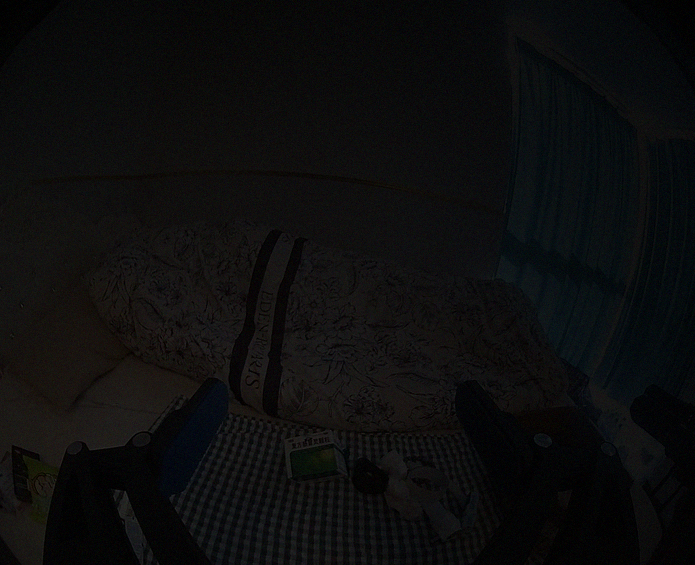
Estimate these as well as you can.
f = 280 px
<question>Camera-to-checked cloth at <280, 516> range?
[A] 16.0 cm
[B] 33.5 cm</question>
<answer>[B]</answer>
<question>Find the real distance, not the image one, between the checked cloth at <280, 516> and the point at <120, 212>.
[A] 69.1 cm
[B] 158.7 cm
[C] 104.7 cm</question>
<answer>[B]</answer>
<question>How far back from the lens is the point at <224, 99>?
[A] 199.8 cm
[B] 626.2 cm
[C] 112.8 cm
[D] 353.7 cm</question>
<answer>[C]</answer>
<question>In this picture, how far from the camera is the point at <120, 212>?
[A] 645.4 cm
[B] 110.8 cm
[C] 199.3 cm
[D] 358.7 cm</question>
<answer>[B]</answer>
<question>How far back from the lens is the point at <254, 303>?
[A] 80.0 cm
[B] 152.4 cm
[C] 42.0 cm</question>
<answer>[A]</answer>
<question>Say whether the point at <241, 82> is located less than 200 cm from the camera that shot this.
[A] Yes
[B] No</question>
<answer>[A]</answer>
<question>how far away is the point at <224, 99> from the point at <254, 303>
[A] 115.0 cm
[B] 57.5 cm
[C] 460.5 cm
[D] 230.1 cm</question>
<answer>[A]</answer>
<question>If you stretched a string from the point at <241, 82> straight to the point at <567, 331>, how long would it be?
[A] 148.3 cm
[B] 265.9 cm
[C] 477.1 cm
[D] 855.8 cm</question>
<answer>[B]</answer>
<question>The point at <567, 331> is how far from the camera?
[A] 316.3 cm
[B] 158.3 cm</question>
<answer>[B]</answer>
